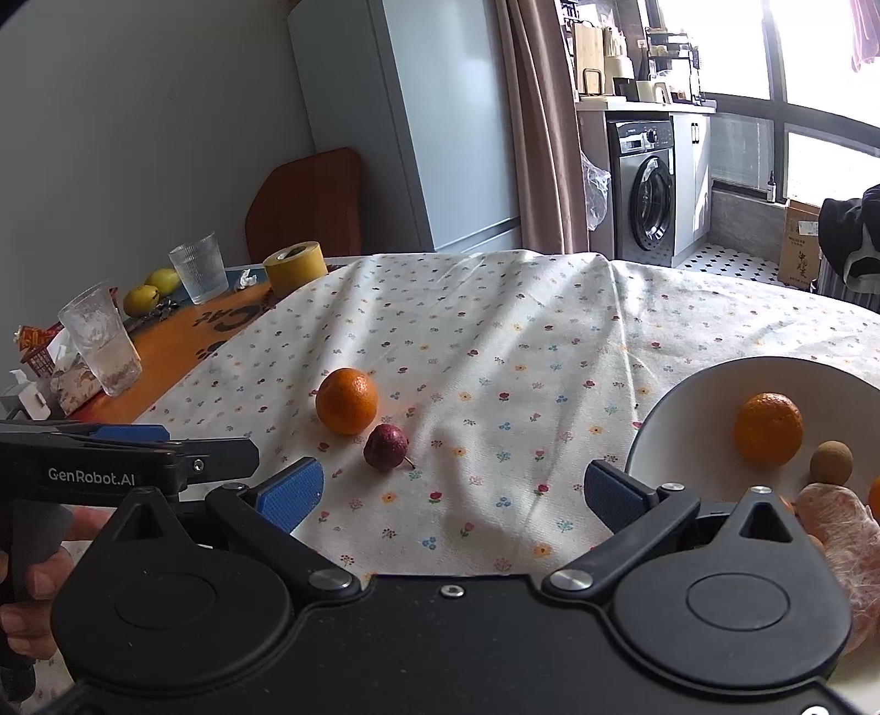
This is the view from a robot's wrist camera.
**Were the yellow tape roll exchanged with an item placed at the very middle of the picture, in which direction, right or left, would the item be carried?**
left

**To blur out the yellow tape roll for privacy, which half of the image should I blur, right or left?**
left

